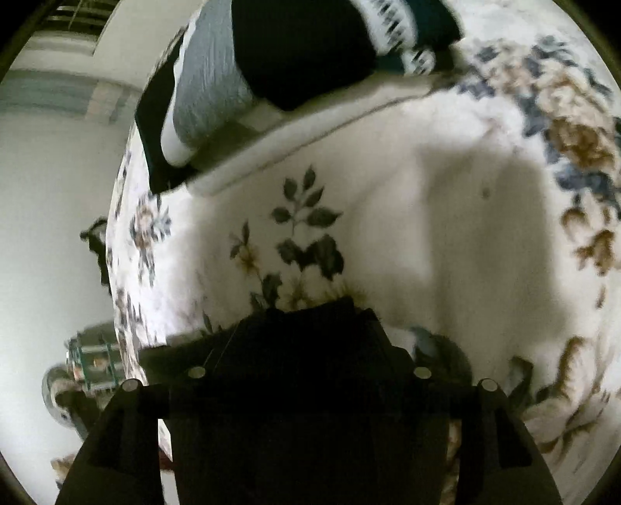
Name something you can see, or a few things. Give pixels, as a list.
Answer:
- bed (213, 259)
- bedspread (466, 214)
- black garment (311, 408)

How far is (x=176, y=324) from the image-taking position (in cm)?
23.3

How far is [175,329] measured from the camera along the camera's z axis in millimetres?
235

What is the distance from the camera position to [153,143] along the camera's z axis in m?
0.165

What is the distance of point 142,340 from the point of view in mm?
320
